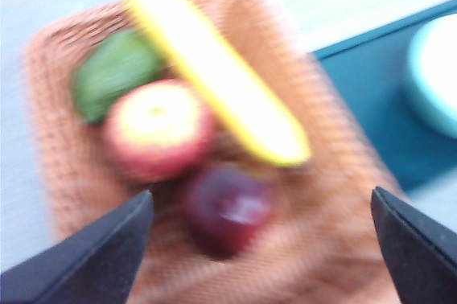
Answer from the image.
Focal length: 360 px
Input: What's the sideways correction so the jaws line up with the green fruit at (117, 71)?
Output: Left by 11.1 cm.
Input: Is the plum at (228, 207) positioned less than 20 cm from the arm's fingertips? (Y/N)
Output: Y.
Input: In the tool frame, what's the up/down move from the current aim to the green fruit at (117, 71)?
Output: Up by 0.3 cm.
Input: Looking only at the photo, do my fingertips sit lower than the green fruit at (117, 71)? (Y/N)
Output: Y.
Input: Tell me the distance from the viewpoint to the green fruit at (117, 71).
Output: 27.4 cm.
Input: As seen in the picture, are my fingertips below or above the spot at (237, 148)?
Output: Below.
